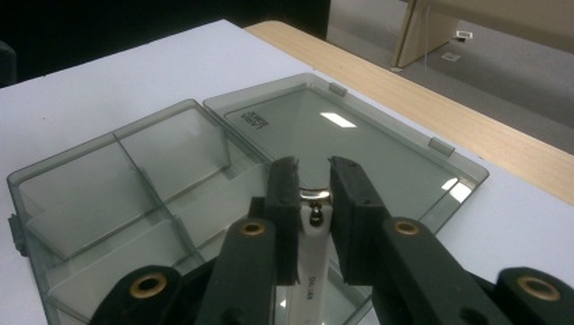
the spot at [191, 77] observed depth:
13 inches
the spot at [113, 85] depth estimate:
13 inches
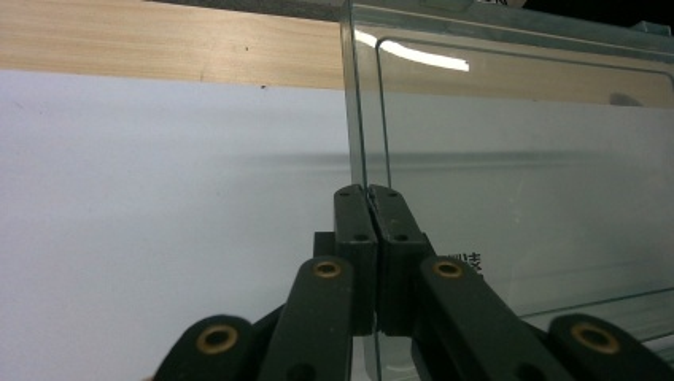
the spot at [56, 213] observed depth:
5 inches
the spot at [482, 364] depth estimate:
2 inches
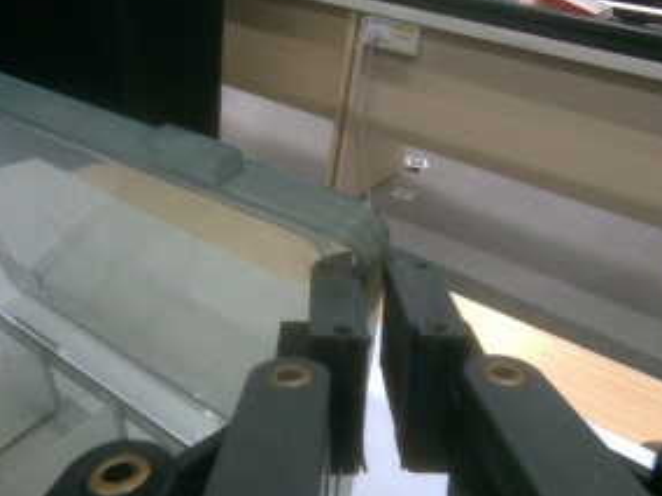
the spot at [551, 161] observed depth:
58 inches
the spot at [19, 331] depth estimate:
9 inches
